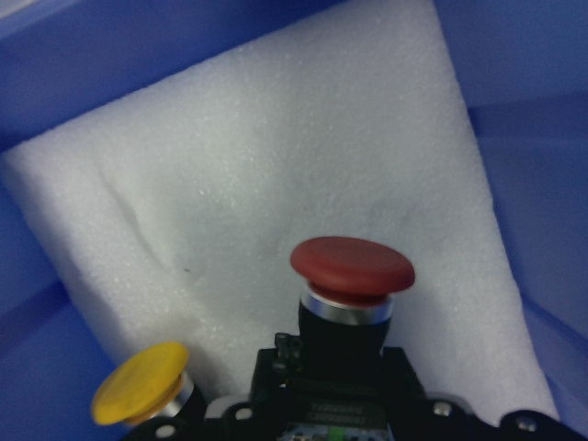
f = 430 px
(1) If the yellow button at pixel 145,383 stays put and the red button at pixel 352,268 is nudged so they separate, which way is the red button at pixel 352,268 nudged, left or right, as the camera sees it?
[a] left [b] right
Solution: b
(2) If the red button at pixel 352,268 were pushed toward the right edge of the photo, would it get horizontally farther from the yellow button at pixel 145,383?
[a] no [b] yes
Solution: b
